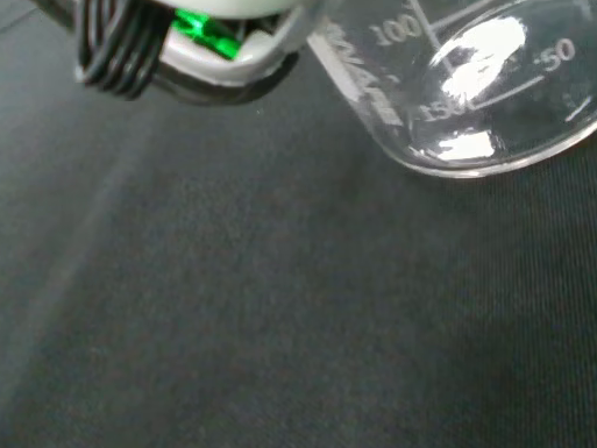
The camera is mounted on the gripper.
Q1. Find the real distance, not the image one, between the cloth near (x=305, y=360) and the surface at (x=406, y=318). [mm] Format: JSON
A1. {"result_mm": 21}

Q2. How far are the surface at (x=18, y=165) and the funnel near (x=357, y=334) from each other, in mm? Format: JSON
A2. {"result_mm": null}

